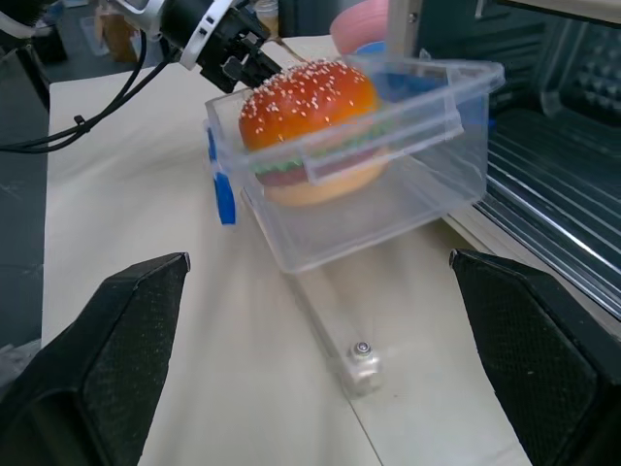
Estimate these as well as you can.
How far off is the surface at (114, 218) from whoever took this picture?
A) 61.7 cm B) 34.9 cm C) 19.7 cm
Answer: B) 34.9 cm
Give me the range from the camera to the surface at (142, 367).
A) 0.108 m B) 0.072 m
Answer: B) 0.072 m
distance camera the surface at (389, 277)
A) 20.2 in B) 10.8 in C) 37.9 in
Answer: B) 10.8 in
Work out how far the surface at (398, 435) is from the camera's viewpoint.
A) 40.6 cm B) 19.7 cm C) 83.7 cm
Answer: B) 19.7 cm
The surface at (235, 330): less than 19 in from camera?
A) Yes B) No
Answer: A) Yes
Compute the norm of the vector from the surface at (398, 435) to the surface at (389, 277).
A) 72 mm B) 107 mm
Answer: B) 107 mm
